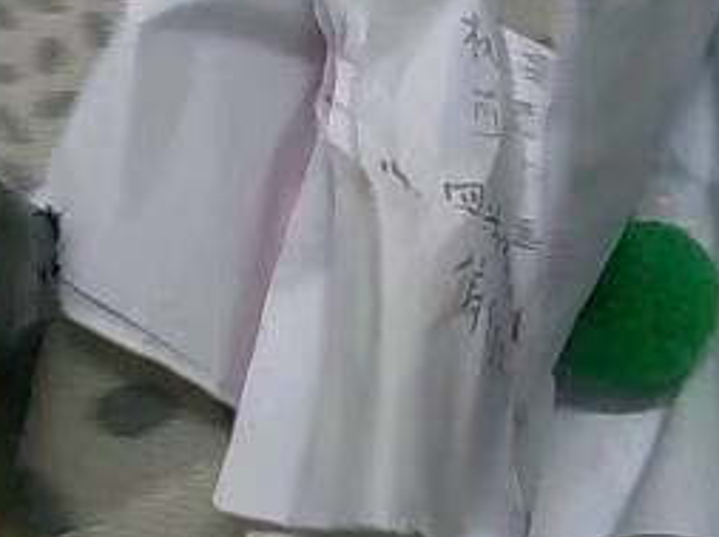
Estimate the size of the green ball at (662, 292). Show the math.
Physical size ≈ 1.7 cm
Edge pixels: (613, 391), (690, 236)
Apparent size = √((690 - 613)² + (391 - 236)²) = 173 px
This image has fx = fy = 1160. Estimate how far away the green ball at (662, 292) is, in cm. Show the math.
Distance from the camera = focal length · physical size / apparent size = 1160 · 1.7 / 173 = 11.4 cm
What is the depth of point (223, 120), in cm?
11.3
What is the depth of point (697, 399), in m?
0.11
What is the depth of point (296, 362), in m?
0.10
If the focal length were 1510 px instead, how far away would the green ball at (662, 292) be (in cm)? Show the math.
Distance from the camera = focal length · physical size / apparent size = 1510 · 1.7 / 173 = 14.8 cm
